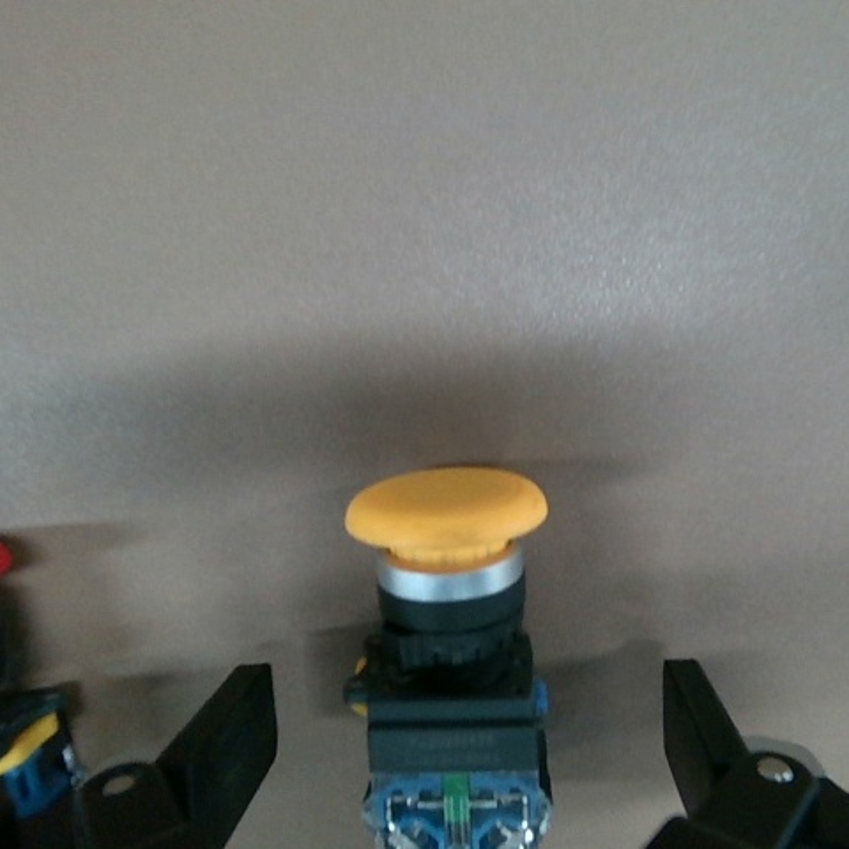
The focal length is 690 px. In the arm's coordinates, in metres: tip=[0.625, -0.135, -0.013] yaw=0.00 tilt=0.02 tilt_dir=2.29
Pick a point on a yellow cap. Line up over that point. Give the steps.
Yellow cap: pixel (446, 508)
Going straight down, the gripper lands at: (468, 676)
Offset right in the picture ≈ -0.002 m
Offset up in the picture ≈ 0.046 m
Picture right, in the arm's axes = (cos(yaw), sin(yaw)) = (cos(0.00), sin(0.00)) = (1.000, 0.000)
Picture up, in the arm's axes = (-sin(yaw), cos(yaw)) = (0.000, 1.000)
Move = offset right × picture right + offset up × picture up = -0.002 × (1.000, 0.000) + 0.046 × (0.000, 1.000) = (-0.002, 0.046) m
New position = tip + move = (0.625, -0.135) + (-0.002, 0.046) = (0.623, -0.089) m
Distance to move = √((-0.002)² + 0.046²) = 0.046 m
Lined up before moving (within 0.02 m)? 0.046 ≥ 0.02, so no
